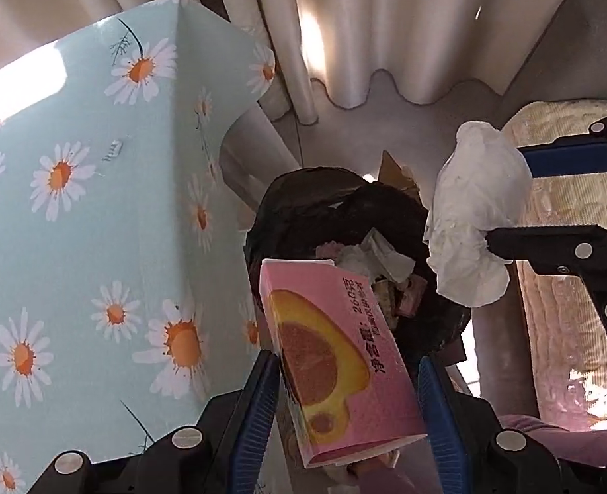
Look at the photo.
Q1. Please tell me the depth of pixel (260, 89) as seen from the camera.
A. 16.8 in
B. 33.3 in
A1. A. 16.8 in

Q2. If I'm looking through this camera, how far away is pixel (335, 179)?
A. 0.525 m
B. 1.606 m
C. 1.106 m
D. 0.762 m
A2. A. 0.525 m

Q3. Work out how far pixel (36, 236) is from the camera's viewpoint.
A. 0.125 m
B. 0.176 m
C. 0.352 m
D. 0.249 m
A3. D. 0.249 m

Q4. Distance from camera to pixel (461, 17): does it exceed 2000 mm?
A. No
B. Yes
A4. A. No

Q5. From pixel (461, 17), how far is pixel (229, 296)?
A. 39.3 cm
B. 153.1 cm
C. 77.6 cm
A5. C. 77.6 cm

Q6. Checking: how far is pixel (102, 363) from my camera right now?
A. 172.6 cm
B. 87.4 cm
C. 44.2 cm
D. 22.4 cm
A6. D. 22.4 cm

